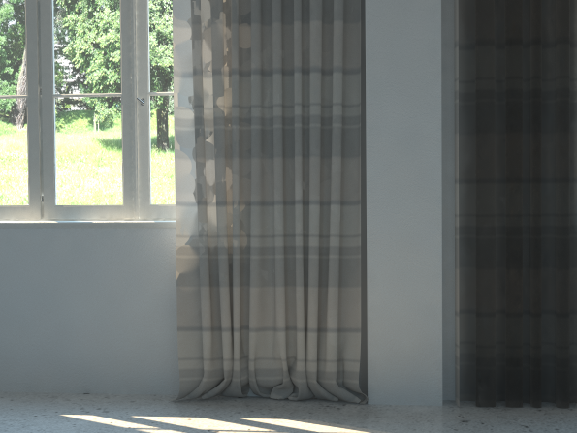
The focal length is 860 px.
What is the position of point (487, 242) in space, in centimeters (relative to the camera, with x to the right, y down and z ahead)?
(97, 13, 417)

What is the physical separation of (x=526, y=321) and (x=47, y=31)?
2.97m

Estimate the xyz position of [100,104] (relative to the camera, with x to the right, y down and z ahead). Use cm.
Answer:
(-101, -61, 472)

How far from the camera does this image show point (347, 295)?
4346 mm

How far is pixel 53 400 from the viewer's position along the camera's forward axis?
4.51 meters

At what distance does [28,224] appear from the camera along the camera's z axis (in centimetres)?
468

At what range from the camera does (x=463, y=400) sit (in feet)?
14.2

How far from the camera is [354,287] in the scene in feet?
14.2

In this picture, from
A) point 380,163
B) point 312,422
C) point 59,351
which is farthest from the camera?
point 59,351

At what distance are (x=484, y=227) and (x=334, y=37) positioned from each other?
1.20 m

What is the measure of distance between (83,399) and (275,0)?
2.28 m

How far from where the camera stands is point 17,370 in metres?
4.72

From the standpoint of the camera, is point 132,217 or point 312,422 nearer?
point 312,422

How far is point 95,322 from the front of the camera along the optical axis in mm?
4644

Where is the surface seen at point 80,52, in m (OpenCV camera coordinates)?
(-1.13, -0.89, 4.73)

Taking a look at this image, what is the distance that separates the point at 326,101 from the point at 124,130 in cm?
113

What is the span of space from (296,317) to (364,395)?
1.73 feet

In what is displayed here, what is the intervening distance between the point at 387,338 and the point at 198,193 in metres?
1.21

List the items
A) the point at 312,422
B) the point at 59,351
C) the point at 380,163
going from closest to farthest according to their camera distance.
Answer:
the point at 312,422
the point at 380,163
the point at 59,351

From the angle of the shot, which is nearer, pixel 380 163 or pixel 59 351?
pixel 380 163

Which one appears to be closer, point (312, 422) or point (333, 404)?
point (312, 422)

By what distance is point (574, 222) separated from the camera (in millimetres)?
4218

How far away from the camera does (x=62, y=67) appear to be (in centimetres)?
474
